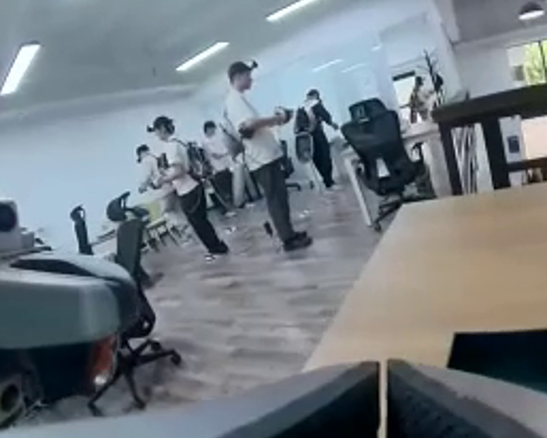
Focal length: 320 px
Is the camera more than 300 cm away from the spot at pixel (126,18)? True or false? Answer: True
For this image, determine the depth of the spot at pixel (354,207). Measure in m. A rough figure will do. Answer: 3.79
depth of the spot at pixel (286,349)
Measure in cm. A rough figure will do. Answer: 175
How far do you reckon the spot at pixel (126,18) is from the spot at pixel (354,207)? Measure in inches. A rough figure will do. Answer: 172
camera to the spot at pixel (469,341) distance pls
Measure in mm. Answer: 292
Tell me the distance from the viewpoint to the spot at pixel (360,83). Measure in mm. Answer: 4879
